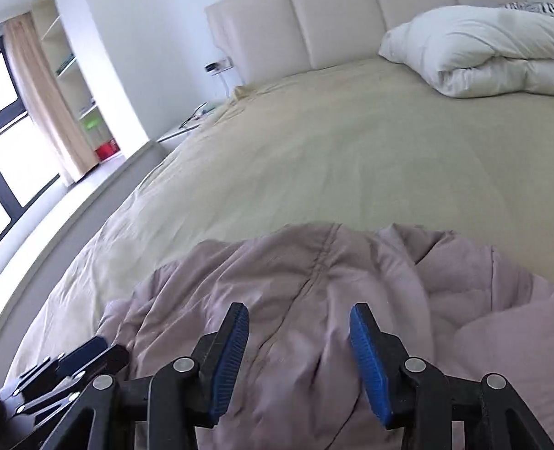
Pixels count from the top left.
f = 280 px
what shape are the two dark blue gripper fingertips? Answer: they're flat and slanted, roughly like narrow parallelograms.
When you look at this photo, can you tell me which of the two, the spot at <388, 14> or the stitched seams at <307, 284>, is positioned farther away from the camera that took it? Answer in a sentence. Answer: The more distant is the spot at <388, 14>.
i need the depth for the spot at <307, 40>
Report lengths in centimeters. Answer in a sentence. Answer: It's 124.9 cm away.
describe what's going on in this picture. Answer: a robot with two black and blue grippers is facing a rumpled greyish-purple cloth. behind it there's a padded headboard and folded white bedding, with a window and curtain off to the left.
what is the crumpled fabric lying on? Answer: a bed
